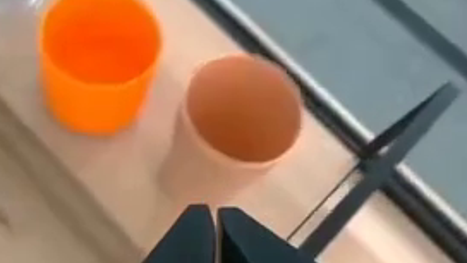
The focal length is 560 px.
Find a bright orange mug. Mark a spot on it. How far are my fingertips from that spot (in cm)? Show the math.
Where the fingertips would meet: pixel (228, 228), depth ≈ 10.9 cm
Bright orange mug: pixel (102, 31), depth ≈ 43.5 cm
Ahead = object depth - fingertip depth = 43.5 - 10.9 = 32.6 cm
Right of the fingertips ≈ -6.7 cm
Down from the fingertips ≈ -9.7 cm
Distance = √(ahead² + right² + down²) = √(32.6² + (-6.7)² + (-9.7)²) = 34.7 cm
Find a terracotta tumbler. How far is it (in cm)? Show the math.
Pixel: (239, 116)
Edge pixels: (177, 115), (287, 151)
Size in the image = √((287 - 177)² + (151 - 115)²) = 116 px
Physical size ≈ 7.4 cm
Depth = focal length · physical size / size in the image = 560 · 7.4 / 116 = 35.7 cm
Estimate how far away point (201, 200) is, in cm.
41.2
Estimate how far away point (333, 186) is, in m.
0.474
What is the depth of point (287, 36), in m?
1.656
